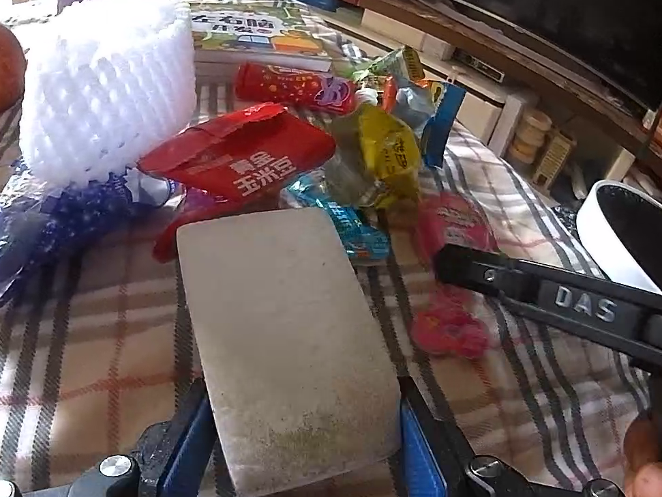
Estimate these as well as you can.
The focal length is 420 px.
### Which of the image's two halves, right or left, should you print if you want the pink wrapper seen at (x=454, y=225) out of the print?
left

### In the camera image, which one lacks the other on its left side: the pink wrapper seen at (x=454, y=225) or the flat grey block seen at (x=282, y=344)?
the flat grey block

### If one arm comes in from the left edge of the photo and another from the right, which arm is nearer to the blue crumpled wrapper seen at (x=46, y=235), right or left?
left

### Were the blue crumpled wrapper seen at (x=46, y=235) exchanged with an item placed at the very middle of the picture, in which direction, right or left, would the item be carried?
left

